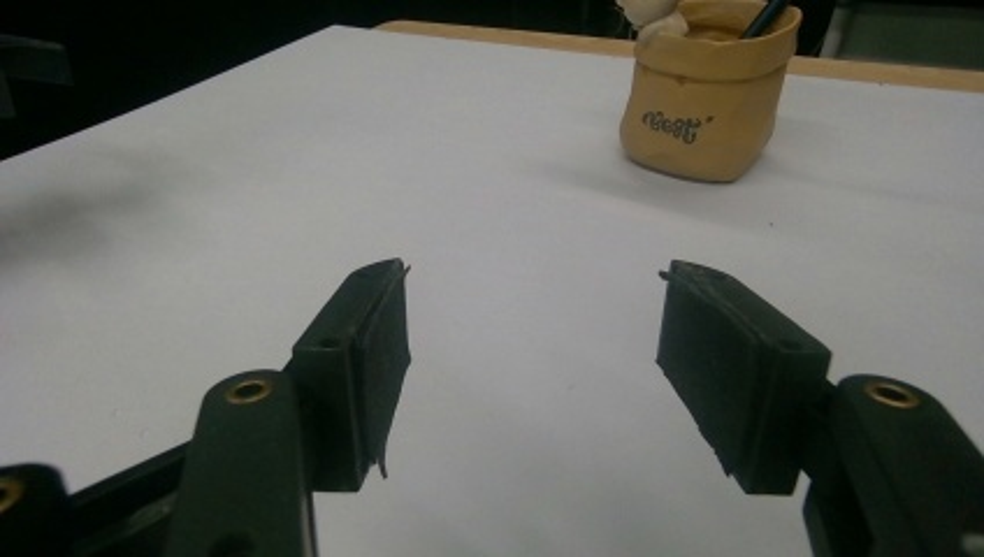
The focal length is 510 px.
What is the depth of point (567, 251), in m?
0.257
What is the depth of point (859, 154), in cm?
28.5
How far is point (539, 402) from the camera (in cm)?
19.3
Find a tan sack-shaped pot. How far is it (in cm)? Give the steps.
Pixel: (699, 121)
Opposite edges: (635, 73), (776, 99)
Apparent size = sqrt((776 - 635)^2 + (99 - 73)^2) = 143 px
True size ≈ 7.2 cm
Distance = focal length * true size / apparent size = 510 * 7.2 / 143 = 25.7 cm
